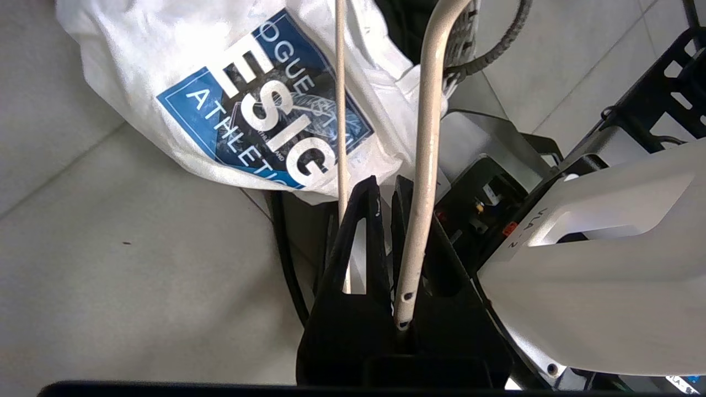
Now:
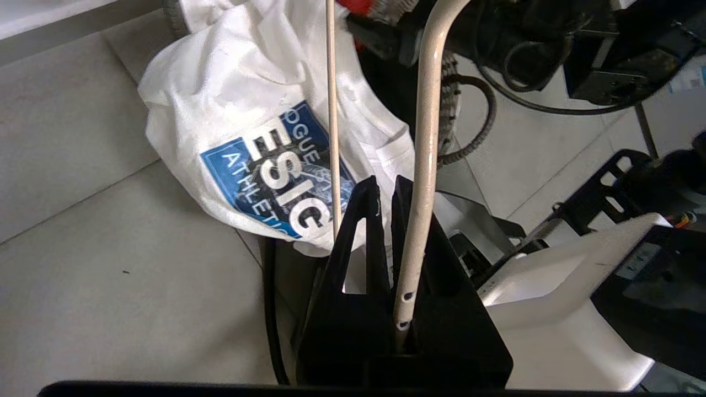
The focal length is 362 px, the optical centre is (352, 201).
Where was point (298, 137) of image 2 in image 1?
[282, 60]
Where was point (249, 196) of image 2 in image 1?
[232, 144]
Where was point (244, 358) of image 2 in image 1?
[268, 312]
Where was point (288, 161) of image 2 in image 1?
[274, 93]
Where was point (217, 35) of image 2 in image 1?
out of view
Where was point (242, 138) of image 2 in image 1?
[208, 67]
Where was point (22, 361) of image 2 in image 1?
[43, 344]
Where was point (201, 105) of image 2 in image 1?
[141, 26]
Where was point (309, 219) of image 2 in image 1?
[310, 164]
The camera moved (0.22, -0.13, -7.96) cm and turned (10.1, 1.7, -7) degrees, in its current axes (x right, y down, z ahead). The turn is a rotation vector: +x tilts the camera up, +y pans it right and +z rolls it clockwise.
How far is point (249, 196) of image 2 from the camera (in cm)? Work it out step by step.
In image 1: (232, 144)
Lens distortion: small
With the camera's turn undone = (232, 144) rotated by (-10.1, -1.7, 7) degrees = (226, 193)
Shift in x = 226 − 249 = -23 px
Pixels from centre = 226 − 352 = -126 px
Depth = (focal length × move right − pixels from centre × move ahead) / shift = (362 × 0.22 − (-126) × (-7.96)) / (-23) = (79.64 − 1002.96) / (-23) = -923.32 / (-23) = 40.1 cm
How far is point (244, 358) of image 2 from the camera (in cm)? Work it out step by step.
In image 1: (268, 312)
Lens distortion: small
With the camera's turn undone = (268, 312) rotated by (-10.1, -1.7, 7) degrees = (232, 375)
Shift in y = 375 − 358 = 17 px
Pixels from centre = 375 − 201 = 174 px
Depth = (focal length × move down − pixels from centre × move ahead) / shift = (362 × (-0.13) − 174 × (-7.96)) / 17 = (-47.06 − (-1385.04)) / 17 = 1337.98 / 17 = 78.7 cm
